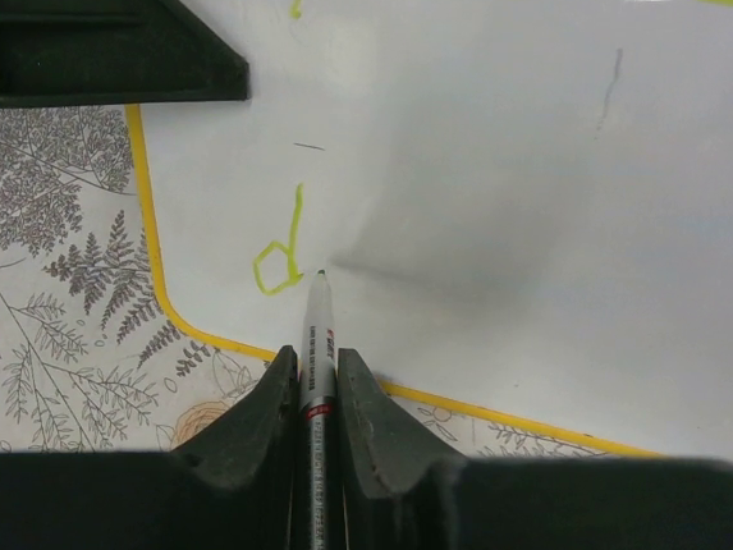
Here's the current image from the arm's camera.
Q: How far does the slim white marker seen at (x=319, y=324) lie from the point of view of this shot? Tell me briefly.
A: Looking through the camera, the slim white marker seen at (x=319, y=324) is about 16.4 cm away.
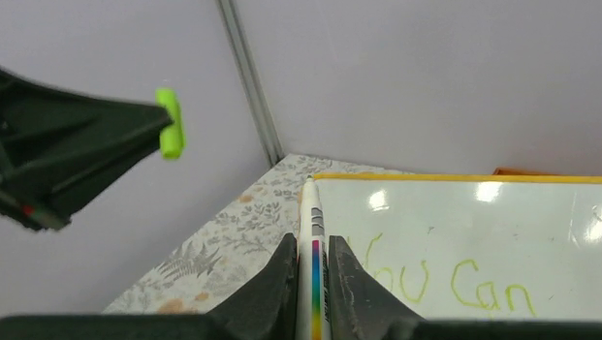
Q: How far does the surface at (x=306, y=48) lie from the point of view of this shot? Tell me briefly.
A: Looking through the camera, the surface at (x=306, y=48) is about 82.6 cm away.
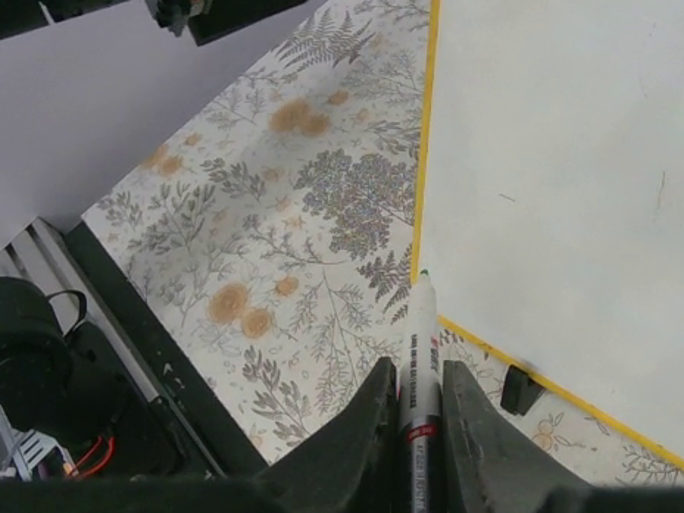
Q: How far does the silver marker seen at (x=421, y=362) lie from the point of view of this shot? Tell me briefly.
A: Looking through the camera, the silver marker seen at (x=421, y=362) is about 14.2 cm away.
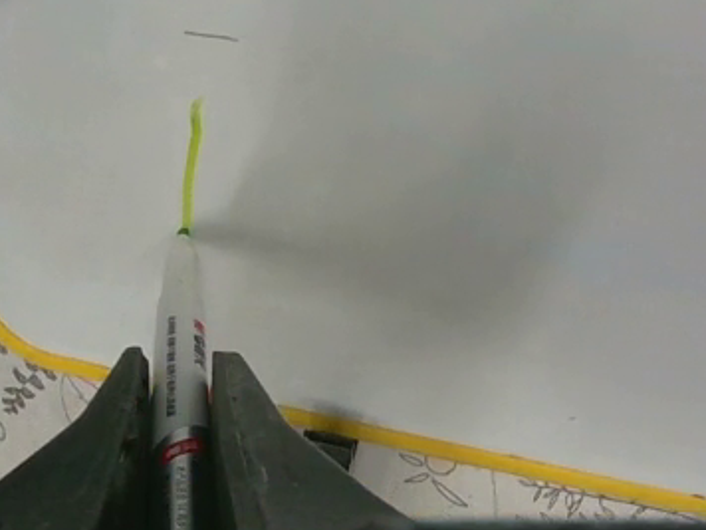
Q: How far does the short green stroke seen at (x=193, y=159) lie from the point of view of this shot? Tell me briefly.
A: Looking through the camera, the short green stroke seen at (x=193, y=159) is about 19.0 cm away.
